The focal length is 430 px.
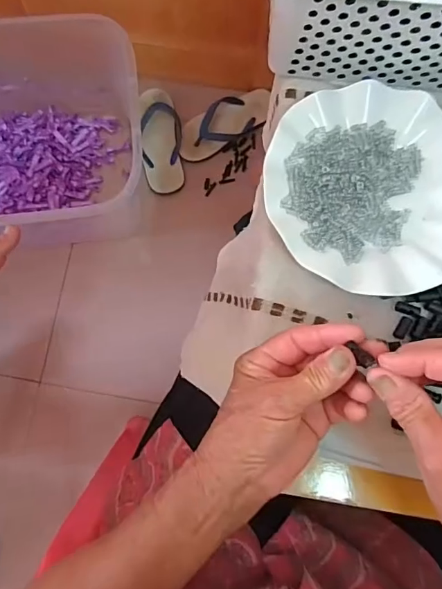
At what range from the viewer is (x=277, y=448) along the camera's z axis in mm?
291

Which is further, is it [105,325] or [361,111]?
[105,325]

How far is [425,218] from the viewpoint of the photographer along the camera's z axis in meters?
0.379

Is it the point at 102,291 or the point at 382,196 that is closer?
the point at 382,196

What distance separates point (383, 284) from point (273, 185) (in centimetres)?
11.9

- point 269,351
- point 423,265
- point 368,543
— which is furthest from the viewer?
point 368,543

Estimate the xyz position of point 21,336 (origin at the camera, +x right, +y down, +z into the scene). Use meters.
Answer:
(-0.387, 0.079, 0.813)

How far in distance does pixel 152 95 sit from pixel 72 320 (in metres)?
0.508

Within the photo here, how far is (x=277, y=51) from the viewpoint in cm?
36.8

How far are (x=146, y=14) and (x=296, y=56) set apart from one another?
1.668 ft

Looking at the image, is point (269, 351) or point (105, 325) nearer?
point (269, 351)

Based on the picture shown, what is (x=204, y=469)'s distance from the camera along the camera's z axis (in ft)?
0.959

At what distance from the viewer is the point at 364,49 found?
1.141 ft

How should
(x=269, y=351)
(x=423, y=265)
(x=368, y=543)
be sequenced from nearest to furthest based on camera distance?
(x=269, y=351)
(x=423, y=265)
(x=368, y=543)

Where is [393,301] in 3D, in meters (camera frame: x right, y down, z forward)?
(0.143, 0.004, 0.372)

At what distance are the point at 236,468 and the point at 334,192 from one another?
23.3 cm

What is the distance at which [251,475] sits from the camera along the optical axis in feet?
0.936

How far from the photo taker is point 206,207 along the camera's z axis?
2.928 ft

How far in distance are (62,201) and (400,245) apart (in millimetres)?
684

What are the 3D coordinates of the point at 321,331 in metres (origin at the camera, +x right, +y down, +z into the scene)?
(0.066, 0.024, 0.296)

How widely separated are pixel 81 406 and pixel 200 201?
478 mm

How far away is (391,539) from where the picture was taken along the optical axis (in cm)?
43.1

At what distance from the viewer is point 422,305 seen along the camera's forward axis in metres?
0.368
